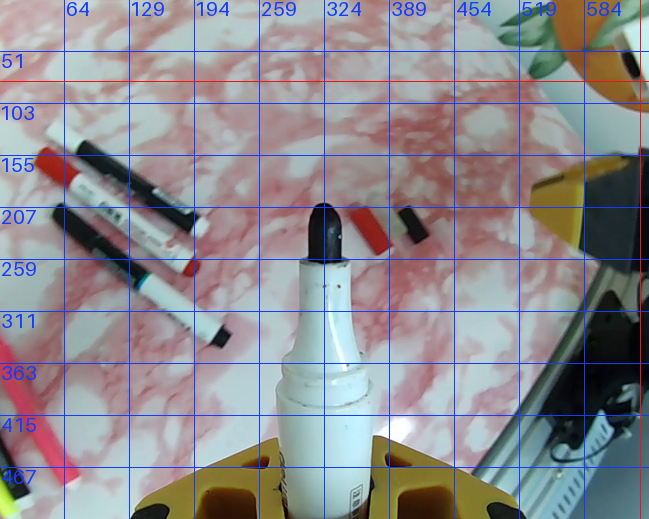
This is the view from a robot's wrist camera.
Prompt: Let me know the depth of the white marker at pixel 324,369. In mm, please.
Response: 60

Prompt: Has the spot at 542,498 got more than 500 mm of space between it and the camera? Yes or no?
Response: No

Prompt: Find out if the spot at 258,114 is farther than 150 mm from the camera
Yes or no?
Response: Yes

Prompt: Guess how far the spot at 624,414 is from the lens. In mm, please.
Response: 394

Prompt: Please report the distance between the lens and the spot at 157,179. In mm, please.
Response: 302

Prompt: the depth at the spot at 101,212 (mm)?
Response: 267

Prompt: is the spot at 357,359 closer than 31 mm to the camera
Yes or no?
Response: No

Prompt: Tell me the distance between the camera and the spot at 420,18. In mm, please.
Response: 494

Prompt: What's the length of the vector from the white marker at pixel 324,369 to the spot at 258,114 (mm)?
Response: 326

